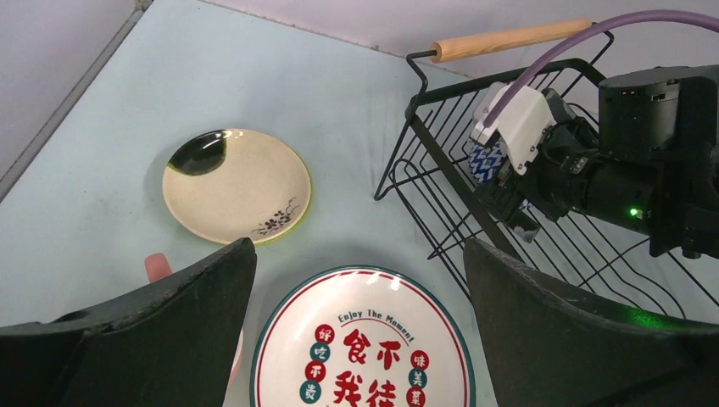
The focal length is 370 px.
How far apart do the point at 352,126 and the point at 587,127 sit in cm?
28.4

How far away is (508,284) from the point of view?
0.341 feet

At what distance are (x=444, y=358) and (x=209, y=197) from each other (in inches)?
11.42

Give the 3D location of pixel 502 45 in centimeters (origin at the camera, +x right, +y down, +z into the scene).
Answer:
(13.7, -15.5, 35.3)

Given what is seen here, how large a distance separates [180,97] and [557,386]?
1.650 feet

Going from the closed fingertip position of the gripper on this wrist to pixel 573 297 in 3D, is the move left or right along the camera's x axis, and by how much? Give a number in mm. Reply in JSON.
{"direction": "right", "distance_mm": 53}

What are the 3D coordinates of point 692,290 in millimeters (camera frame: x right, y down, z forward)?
(469, 122, 512)

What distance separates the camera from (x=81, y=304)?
31.3 centimetres

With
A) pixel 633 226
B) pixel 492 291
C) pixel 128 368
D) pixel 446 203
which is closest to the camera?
pixel 128 368

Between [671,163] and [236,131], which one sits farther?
[236,131]

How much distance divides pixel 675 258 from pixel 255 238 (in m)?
0.60

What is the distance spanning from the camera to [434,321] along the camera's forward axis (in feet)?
1.18

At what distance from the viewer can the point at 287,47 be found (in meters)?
0.57

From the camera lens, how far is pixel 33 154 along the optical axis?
1.366ft

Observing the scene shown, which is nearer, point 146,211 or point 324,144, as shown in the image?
point 146,211

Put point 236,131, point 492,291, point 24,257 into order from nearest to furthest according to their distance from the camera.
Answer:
point 492,291
point 24,257
point 236,131

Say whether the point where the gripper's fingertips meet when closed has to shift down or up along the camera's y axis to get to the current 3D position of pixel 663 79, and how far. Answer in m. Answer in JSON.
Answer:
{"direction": "up", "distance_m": 0.097}

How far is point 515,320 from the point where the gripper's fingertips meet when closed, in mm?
69

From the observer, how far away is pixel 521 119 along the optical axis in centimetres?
31.0

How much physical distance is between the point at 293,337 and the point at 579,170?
0.29 m

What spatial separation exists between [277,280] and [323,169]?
0.508 feet

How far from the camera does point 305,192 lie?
0.41m

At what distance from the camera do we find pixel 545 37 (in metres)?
0.39

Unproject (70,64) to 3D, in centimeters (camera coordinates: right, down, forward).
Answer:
(-37.1, -17.8, 46.0)

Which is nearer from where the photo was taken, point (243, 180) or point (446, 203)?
point (243, 180)

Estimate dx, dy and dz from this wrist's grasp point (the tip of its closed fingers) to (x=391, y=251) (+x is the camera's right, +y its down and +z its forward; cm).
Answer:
(3.6, 3.7, 27.2)

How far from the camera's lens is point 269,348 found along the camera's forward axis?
306mm
